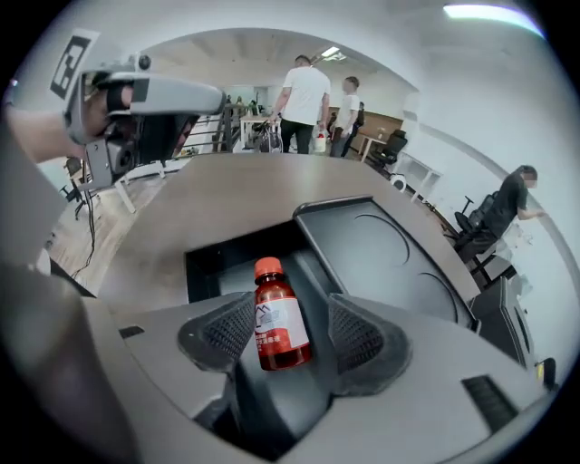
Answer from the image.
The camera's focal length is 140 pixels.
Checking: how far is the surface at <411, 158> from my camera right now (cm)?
About 209 cm
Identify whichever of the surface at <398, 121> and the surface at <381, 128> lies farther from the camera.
The surface at <381, 128>
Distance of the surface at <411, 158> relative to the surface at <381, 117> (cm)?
About 209 cm
